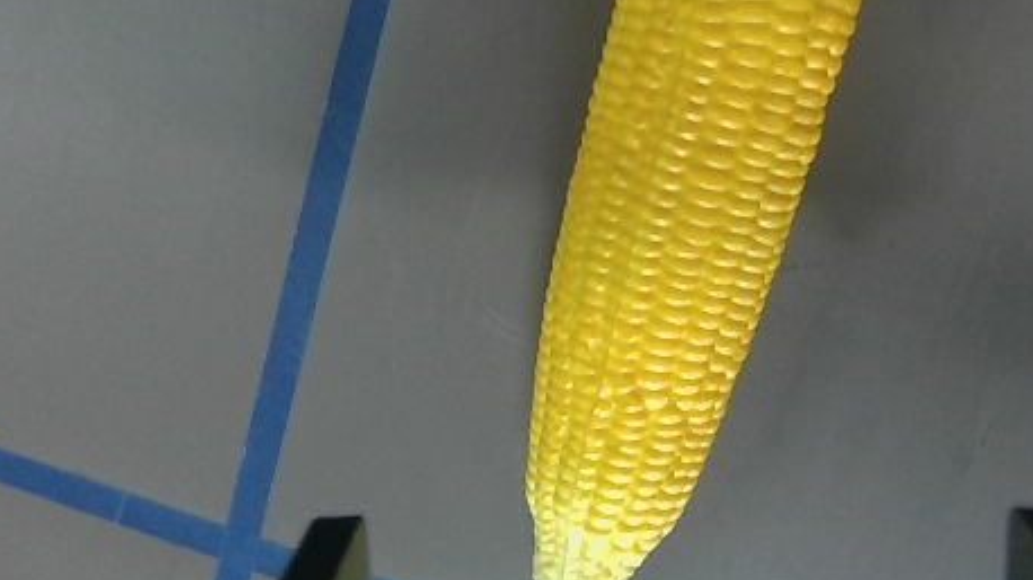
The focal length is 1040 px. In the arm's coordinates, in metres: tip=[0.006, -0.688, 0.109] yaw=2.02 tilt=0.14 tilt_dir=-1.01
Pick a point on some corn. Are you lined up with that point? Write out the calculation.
Corn: at (738, 1)
Where the gripper would land: (696, 397)
Offset right in the image ≈ 0.008 m
Offset up in the image ≈ 0.083 m
Image right, in the arm's axes = (cos(yaw), sin(yaw)) = (cos(2.02), sin(2.02)) = (-0.434, 0.901)
Image up, in the arm's axes = (-sin(yaw), cos(yaw)) = (-0.901, -0.434)
Move = offset right · image right + offset up · image up = 0.008 · (-0.434, 0.901) + 0.083 · (-0.901, -0.434) = (-0.078, -0.029) m
New position = tip + move = (0.006, -0.688) + (-0.078, -0.029) = (-0.072, -0.717) m
Distance to move = √((-0.078)² + (-0.029)²) = 0.083 m
Lined up (within 0.02 m)? 0.083 ≥ 0.02, so no
